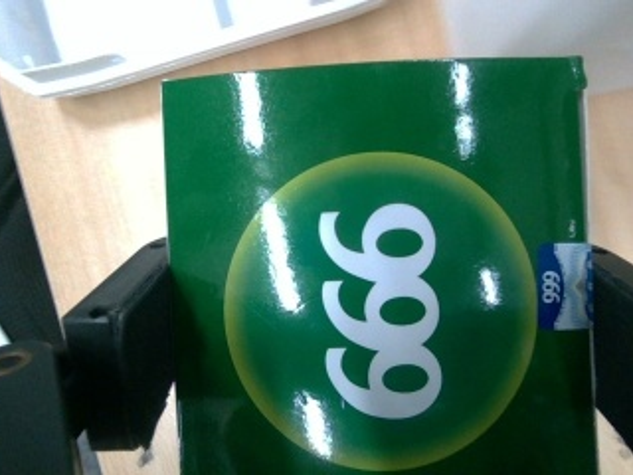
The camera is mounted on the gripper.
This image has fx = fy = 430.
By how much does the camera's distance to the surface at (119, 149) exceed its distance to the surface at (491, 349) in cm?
11.9
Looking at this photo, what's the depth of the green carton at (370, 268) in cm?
7.6
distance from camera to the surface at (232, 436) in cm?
8.0
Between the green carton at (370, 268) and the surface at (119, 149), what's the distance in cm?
16.1
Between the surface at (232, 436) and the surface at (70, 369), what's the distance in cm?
3.1
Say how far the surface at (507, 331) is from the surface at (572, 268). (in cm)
1.7
